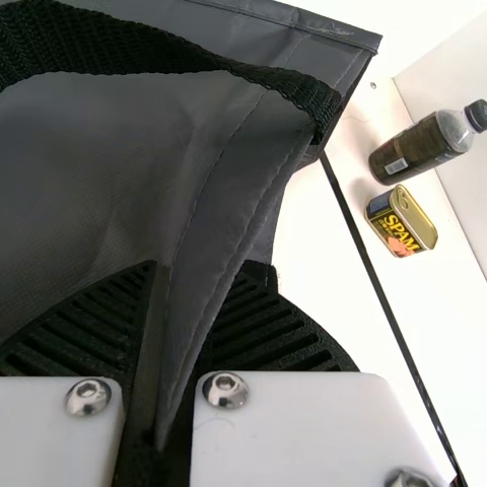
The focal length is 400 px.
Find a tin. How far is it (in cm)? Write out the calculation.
Pixel: (398, 220)
Opposite edges: (379, 195), (421, 251)
Span in the image = sqrt((421 - 379)^2 + (251 - 195)^2) = 70 px
Physical span: about 9.6 cm
Distance = focal length * physical span / span in the image = 400 * 9.6 / 70 = 54.9 cm
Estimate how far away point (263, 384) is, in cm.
7.3
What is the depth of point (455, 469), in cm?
49.6
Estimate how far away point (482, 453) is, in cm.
53.2
